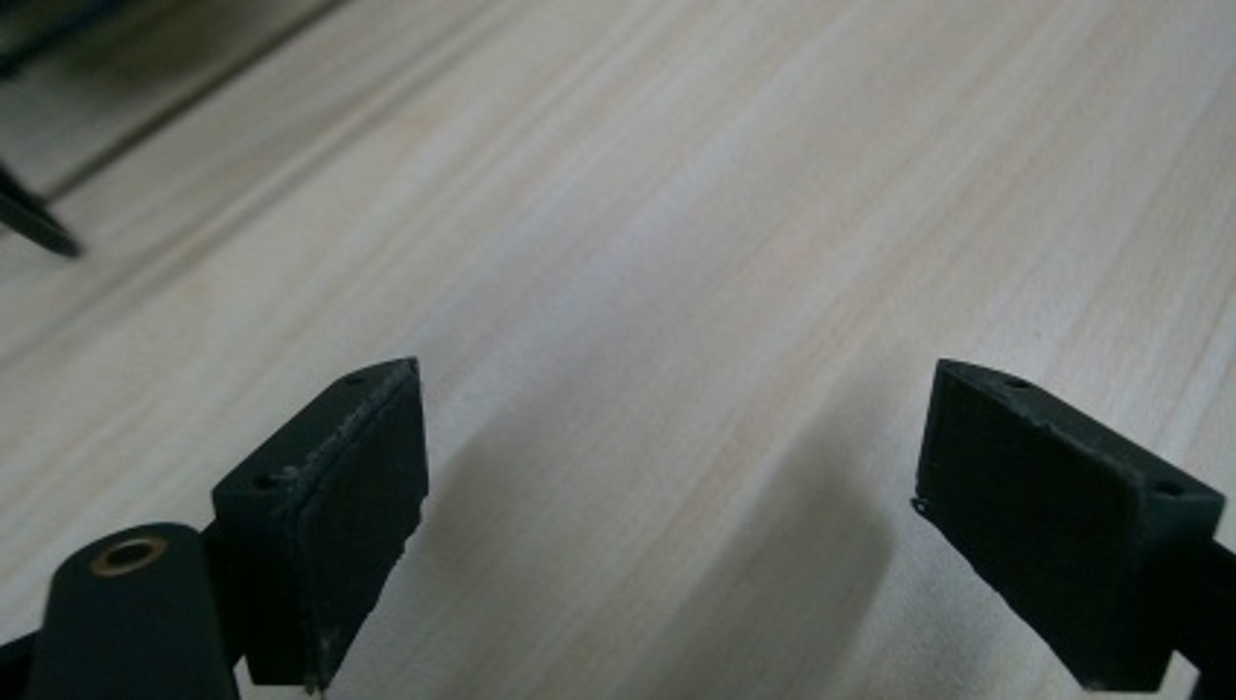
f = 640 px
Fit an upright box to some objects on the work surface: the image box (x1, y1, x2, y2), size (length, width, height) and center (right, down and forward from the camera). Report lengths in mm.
1. black plastic object: [210, 359, 429, 688], [43, 14, 43], [-38, 22, 90] mm

